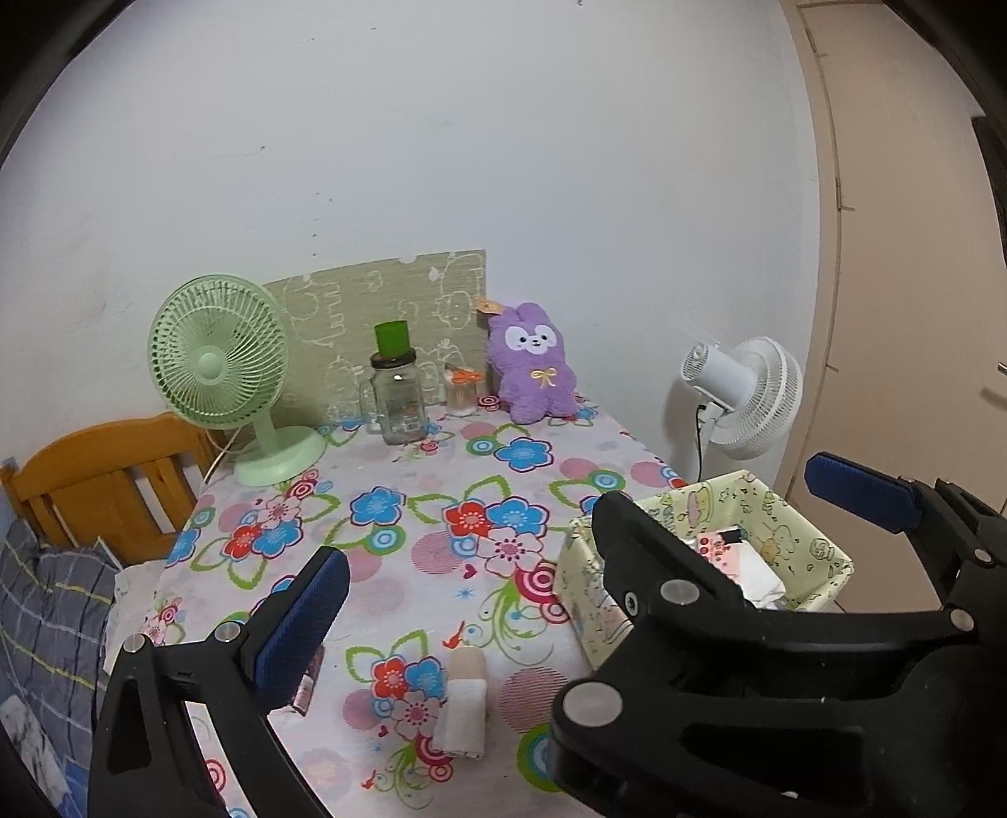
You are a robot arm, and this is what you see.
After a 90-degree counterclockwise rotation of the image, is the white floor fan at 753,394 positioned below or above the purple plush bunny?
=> above
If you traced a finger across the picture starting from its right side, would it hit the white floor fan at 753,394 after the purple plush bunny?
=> no
